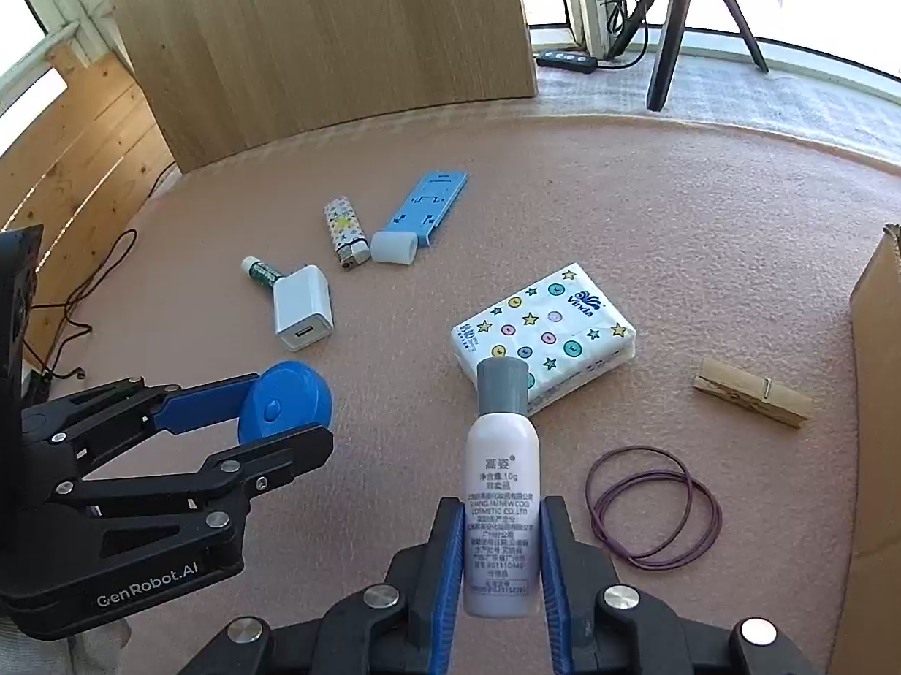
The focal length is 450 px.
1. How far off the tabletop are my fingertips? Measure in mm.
68
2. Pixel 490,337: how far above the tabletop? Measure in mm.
28
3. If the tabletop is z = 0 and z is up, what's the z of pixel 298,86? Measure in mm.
61
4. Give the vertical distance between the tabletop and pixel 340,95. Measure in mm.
35
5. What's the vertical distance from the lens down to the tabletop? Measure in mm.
197
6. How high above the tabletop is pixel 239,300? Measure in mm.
0
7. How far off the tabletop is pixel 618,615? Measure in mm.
111
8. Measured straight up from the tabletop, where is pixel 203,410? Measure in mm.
72
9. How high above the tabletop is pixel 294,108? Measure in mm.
34
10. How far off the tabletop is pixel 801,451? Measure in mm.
0
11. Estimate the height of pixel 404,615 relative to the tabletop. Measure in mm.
116
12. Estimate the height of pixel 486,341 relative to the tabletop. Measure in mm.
28
